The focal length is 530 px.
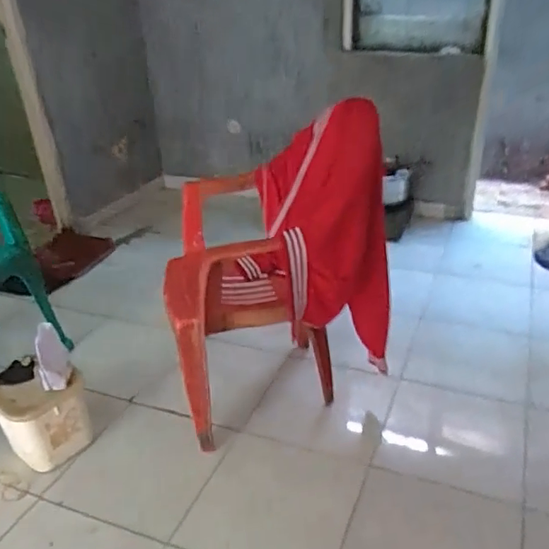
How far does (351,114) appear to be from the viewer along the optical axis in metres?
1.501

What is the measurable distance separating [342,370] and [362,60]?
5.755 feet

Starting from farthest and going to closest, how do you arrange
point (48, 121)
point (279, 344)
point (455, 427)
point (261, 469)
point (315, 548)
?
point (48, 121), point (279, 344), point (455, 427), point (261, 469), point (315, 548)

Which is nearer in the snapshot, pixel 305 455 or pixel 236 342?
pixel 305 455

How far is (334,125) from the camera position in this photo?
1533 mm

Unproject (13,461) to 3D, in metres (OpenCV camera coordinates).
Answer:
(-0.749, 0.540, 1.533)

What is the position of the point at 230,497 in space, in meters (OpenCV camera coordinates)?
(-0.121, 0.610, 1.429)

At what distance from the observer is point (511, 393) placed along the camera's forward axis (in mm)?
1820

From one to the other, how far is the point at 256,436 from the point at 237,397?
0.166 metres

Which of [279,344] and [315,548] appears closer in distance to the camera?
[315,548]

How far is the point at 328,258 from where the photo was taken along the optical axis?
4.600 ft

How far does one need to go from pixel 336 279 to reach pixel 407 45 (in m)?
1.788

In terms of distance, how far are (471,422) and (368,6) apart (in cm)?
197.5

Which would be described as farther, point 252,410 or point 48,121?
point 48,121

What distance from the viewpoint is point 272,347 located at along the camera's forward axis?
6.542ft

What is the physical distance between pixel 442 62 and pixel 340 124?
57.88 inches

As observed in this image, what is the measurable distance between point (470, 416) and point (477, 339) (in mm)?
346

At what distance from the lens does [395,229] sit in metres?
2.772

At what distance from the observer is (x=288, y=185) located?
1.754m

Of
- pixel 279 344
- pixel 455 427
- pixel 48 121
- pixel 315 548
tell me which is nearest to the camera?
pixel 315 548

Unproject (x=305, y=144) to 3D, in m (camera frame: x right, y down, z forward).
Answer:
(0.098, -0.395, 1.658)

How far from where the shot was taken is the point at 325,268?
140.7 cm

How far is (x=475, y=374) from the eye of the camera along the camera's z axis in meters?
1.843
